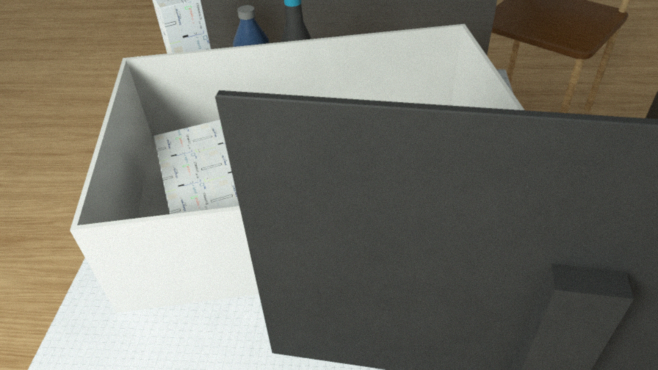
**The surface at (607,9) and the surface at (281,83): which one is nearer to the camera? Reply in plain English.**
The surface at (281,83) is the nearer one.

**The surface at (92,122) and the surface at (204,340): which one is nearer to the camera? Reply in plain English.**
The surface at (204,340) is the nearer one.

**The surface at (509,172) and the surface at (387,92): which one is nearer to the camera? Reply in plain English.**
The surface at (509,172) is the nearer one.

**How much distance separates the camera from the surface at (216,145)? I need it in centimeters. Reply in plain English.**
The surface at (216,145) sits about 85.9 cm away.

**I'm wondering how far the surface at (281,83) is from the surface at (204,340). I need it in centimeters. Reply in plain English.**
Looks like 48.5 cm.

